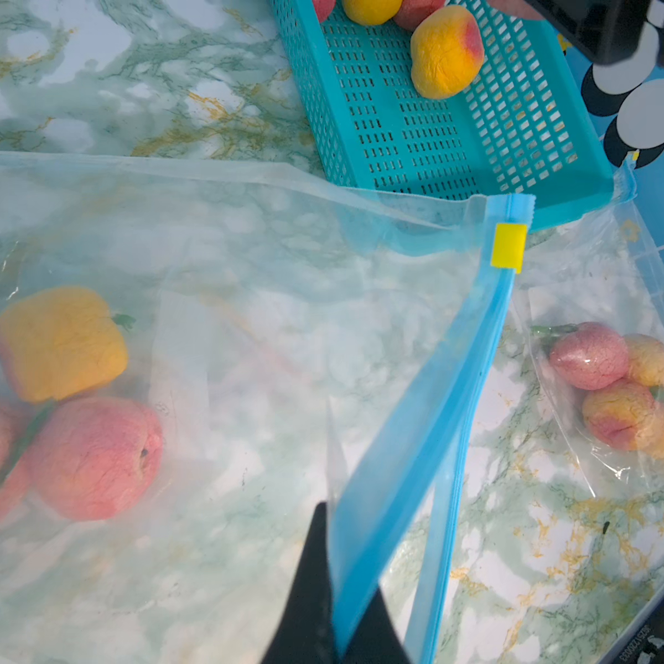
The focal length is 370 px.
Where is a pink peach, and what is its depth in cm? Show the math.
Position in the image: (94, 452)
Opposite edges: (45, 421), (146, 488)
Span in pixels = √((146 − 45)² + (488 − 421)²) = 121 px
Physical span ≈ 6.9 cm
Depth = focal length × physical span / span in pixels = 370 × 6.9 / 121 = 21.1 cm
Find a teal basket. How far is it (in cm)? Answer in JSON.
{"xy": [504, 139], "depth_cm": 40.8}
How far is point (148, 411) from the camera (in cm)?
25.8
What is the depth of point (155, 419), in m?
0.26
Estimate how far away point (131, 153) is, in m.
0.30
